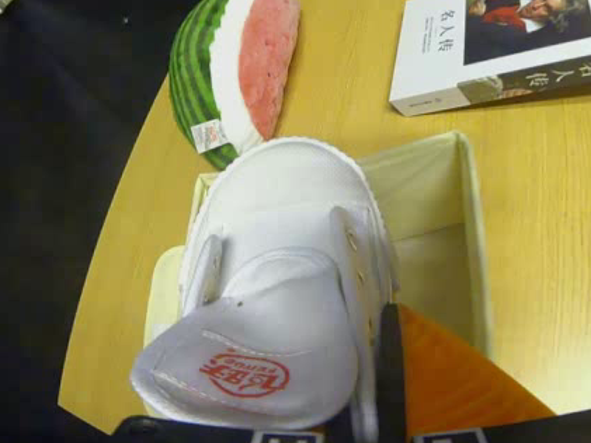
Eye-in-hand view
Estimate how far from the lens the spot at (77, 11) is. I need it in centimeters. 80.9
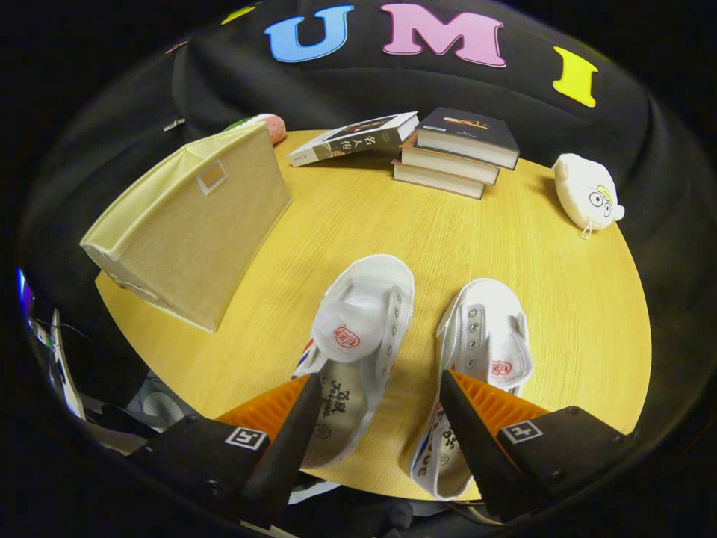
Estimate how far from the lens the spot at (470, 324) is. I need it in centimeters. 18.7
